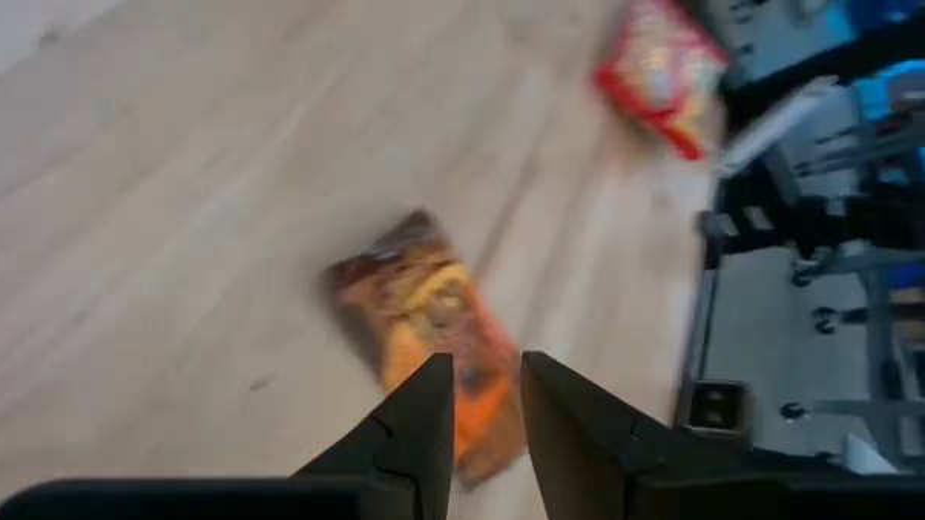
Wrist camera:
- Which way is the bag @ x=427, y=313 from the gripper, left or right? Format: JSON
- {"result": "left"}
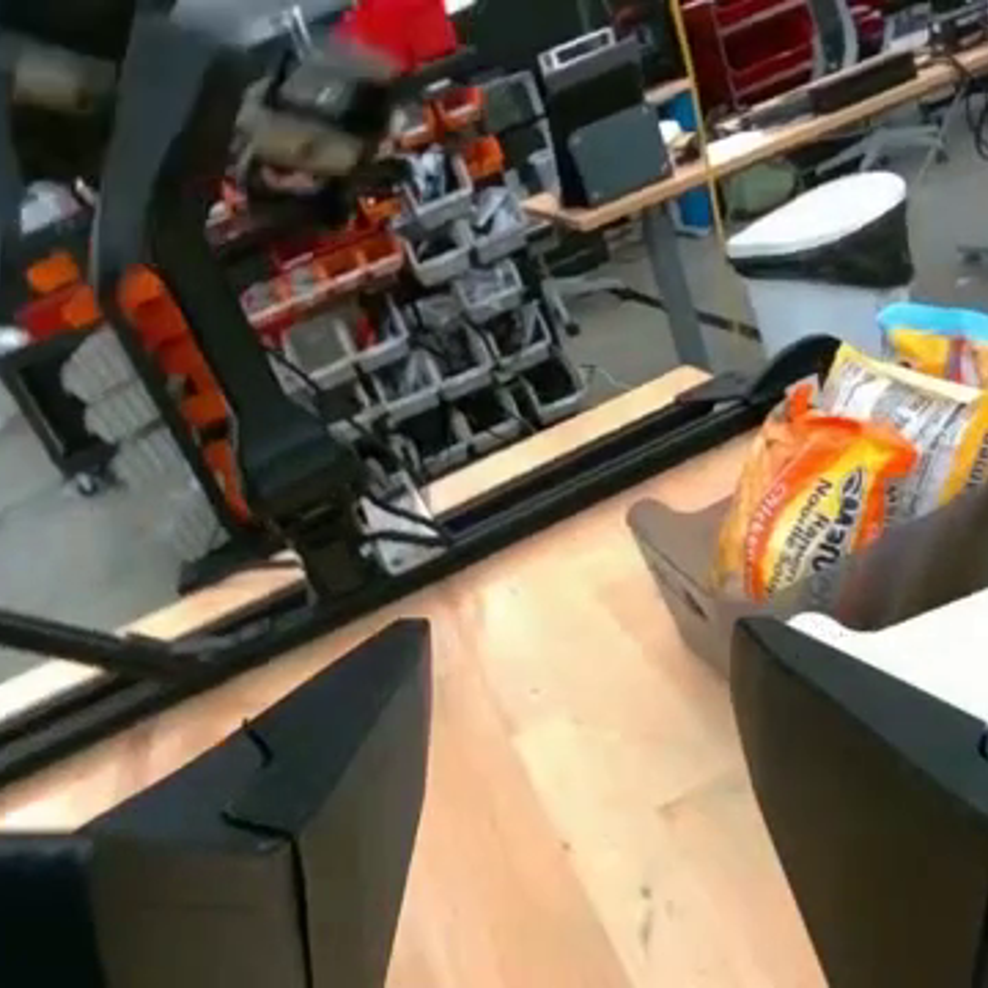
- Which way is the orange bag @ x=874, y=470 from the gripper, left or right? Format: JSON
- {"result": "right"}
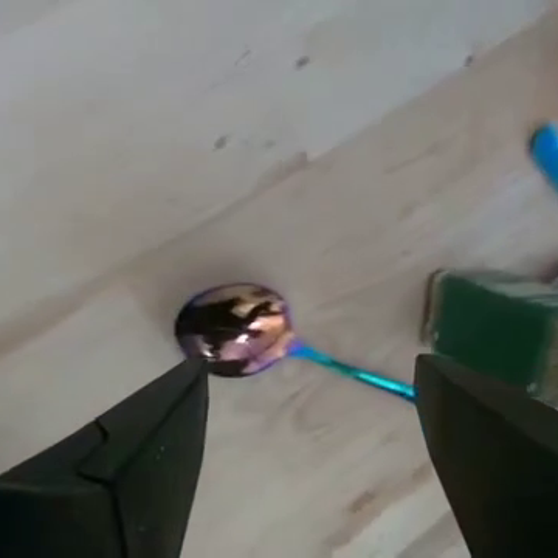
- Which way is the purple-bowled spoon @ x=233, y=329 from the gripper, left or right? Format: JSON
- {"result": "left"}
